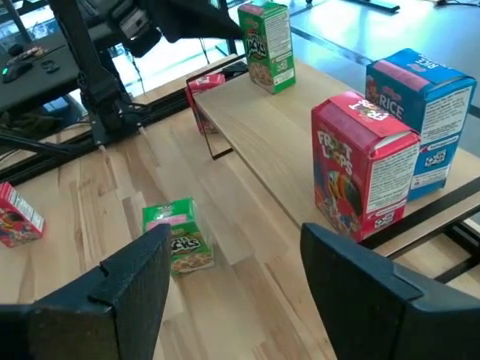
**how far is the red cereal box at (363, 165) in front of gripper along the direction its pointing
Round it. Write numbers in words.**
Five inches.

**Work out how far left or right the red cereal box is from the claw. Round it. Write numbers in words.**
Right: four inches.

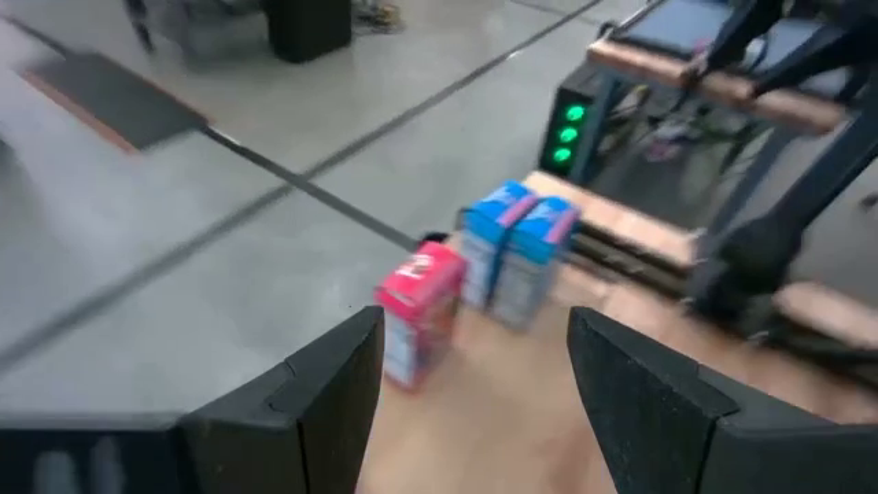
**how far is the red box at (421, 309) in front of gripper along the direction its pointing
Round it. Write numbers in words.**
Eight inches.

**Work out how far left or right the red box is from the claw. Round it. Write numbers in words.**
Left: one inch.

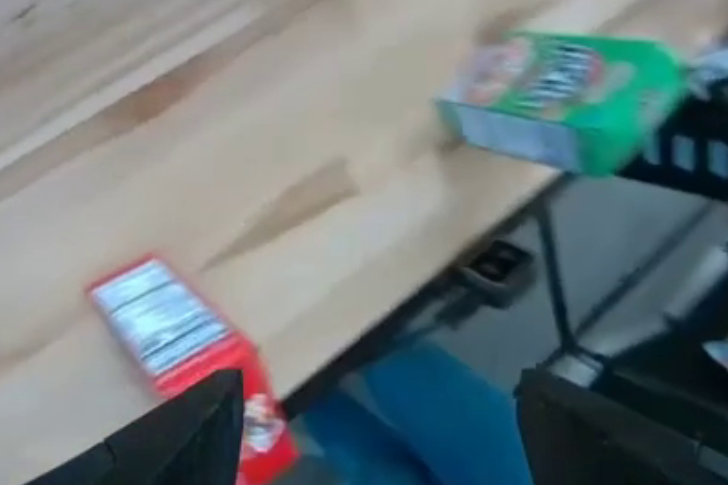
**how far is the loose red box at (185, 343) in front of gripper along the direction its pointing
Round it. Write numbers in words.**
Five inches.

**Work out how far left or right the loose red box at (185, 343) is from the claw. Round it. Write numbers in words.**
Left: three inches.

